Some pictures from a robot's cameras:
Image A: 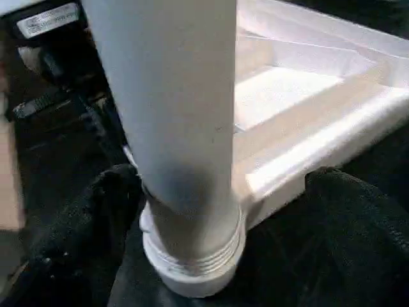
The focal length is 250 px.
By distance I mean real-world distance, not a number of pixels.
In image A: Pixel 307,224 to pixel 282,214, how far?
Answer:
22mm
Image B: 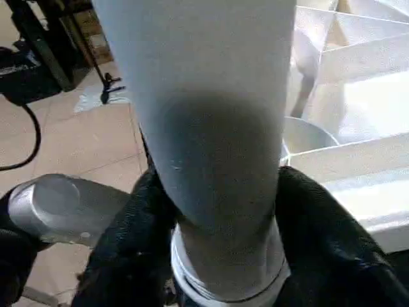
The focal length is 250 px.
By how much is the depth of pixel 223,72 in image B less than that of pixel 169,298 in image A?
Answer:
111mm
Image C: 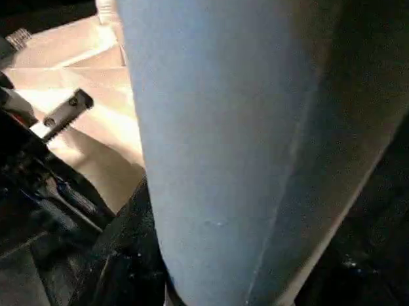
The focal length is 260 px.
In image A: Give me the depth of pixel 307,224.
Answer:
213mm
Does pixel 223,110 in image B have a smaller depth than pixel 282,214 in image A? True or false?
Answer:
True
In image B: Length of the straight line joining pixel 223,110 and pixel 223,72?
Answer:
9mm
